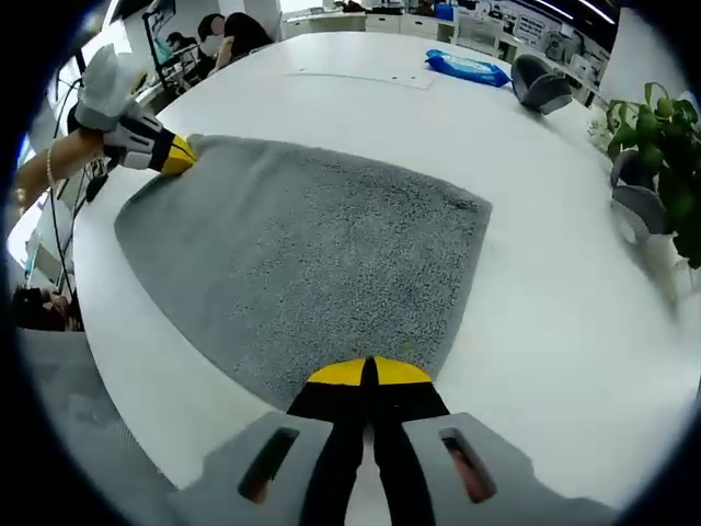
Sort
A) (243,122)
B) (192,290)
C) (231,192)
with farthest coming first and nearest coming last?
(243,122) > (231,192) > (192,290)

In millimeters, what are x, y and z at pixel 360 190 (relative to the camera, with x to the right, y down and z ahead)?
(-1, -49, 167)

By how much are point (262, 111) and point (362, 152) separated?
0.190 metres

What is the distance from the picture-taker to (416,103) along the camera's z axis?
0.253m

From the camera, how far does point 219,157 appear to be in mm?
203

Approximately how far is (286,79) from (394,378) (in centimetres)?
47.6

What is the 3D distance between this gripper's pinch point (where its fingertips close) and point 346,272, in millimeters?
51

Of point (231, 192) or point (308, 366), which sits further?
point (231, 192)

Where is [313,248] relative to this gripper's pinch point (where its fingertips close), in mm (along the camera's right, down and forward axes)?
(-43, -60, 21)

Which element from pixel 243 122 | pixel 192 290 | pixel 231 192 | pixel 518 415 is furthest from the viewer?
pixel 243 122

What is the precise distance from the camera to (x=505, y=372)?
0.115m

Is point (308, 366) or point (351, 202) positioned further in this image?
point (351, 202)

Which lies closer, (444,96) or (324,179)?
(324,179)

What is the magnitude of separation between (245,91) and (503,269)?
0.489 metres

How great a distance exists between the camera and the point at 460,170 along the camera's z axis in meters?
0.191

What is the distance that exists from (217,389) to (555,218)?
318 millimetres

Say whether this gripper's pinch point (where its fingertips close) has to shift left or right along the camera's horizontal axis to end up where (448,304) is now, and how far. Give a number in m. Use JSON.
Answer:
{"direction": "right", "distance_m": 0.039}

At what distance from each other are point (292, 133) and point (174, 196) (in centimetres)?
15.2

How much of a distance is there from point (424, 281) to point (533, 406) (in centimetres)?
12.5

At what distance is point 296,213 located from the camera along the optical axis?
16.3 centimetres

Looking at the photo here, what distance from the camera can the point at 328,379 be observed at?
0.084 m

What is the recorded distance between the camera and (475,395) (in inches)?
4.35

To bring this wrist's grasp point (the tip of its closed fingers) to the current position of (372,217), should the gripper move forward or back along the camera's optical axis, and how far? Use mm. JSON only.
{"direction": "forward", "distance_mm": 27}

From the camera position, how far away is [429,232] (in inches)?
5.71

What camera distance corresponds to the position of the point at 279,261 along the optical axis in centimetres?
14.6

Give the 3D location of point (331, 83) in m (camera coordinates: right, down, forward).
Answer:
(-0.049, -0.275, 0.293)

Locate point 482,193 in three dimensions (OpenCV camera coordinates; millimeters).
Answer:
(105, -55, 179)
